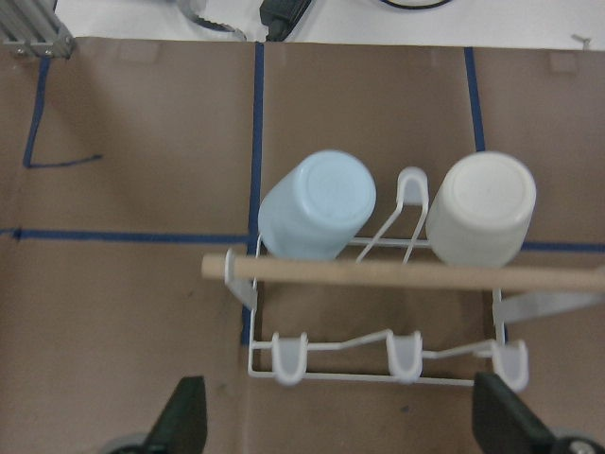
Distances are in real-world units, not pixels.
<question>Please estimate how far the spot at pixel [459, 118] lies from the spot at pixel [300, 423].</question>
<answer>34.9cm</answer>
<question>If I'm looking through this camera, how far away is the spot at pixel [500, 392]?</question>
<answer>12.9cm</answer>
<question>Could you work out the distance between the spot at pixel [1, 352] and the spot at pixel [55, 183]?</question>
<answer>17.1cm</answer>
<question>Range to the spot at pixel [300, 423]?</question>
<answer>39.0cm</answer>
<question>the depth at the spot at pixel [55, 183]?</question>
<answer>45.4cm</answer>
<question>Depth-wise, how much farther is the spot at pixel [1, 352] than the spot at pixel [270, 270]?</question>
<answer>16.1cm</answer>
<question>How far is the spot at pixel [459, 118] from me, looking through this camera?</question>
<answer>47.6cm</answer>
